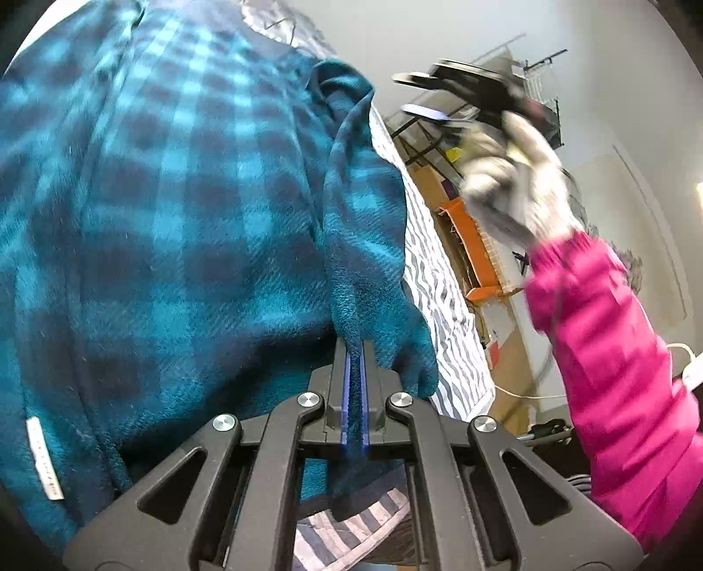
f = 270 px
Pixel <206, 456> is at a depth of 0.05 m.
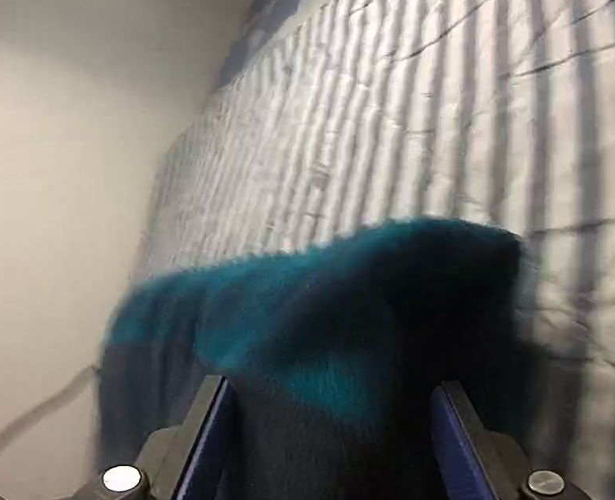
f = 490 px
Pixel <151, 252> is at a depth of 0.61 m.
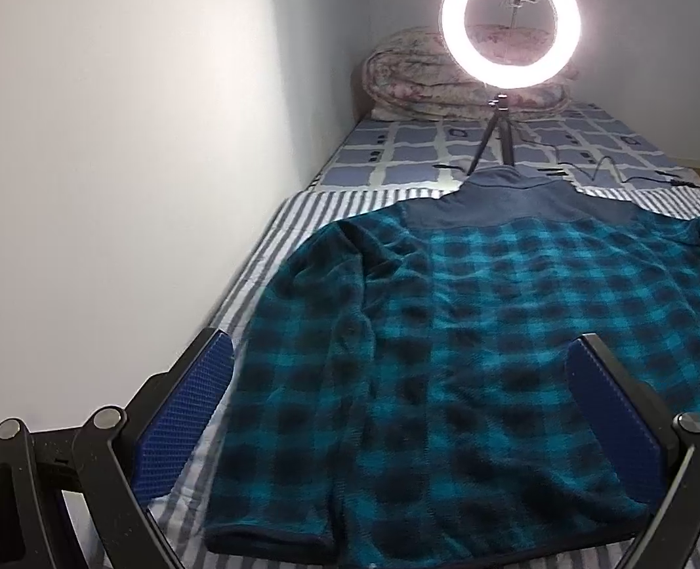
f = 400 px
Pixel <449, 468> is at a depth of 0.34 m.
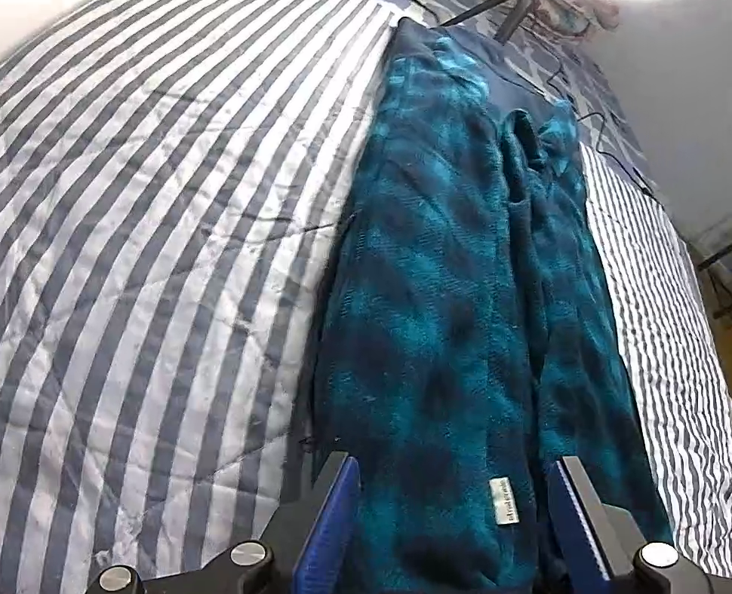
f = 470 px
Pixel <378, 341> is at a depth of 0.26 m.
